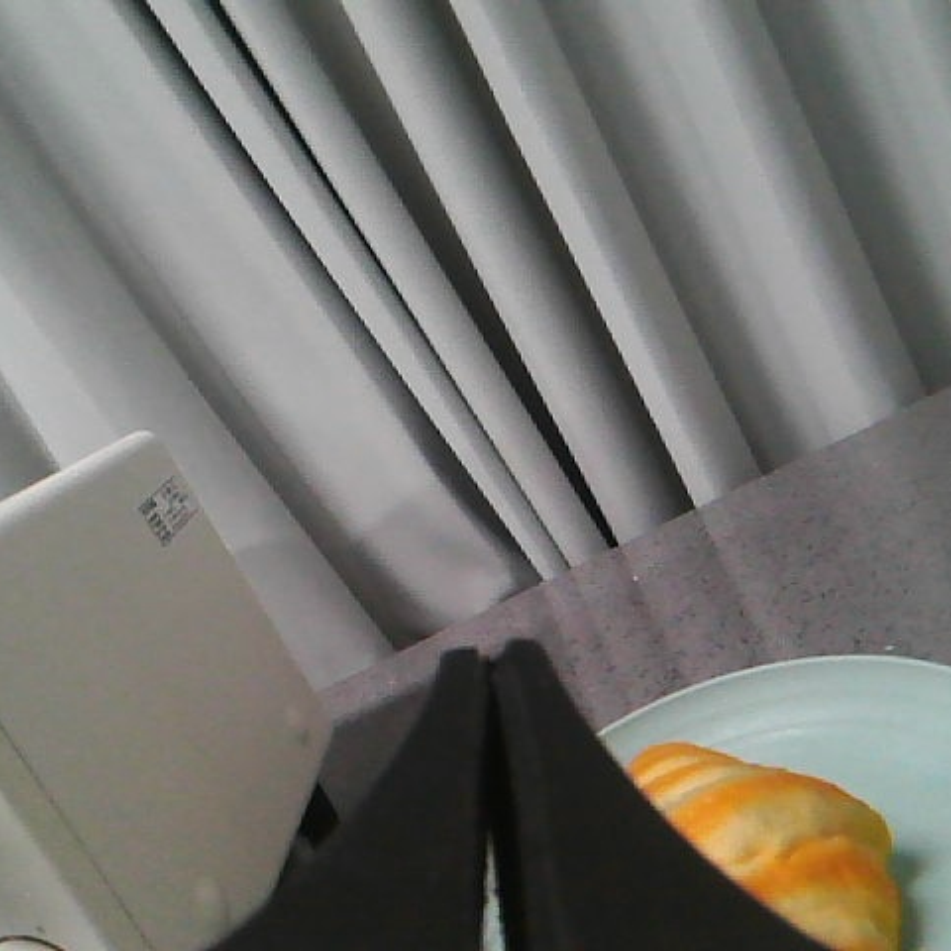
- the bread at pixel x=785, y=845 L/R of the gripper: right
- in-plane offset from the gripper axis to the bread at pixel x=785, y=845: 7 centimetres to the right, 11 centimetres down
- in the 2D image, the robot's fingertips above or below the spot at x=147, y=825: above
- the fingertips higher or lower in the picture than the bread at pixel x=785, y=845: higher
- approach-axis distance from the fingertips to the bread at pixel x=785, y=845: 10 centimetres
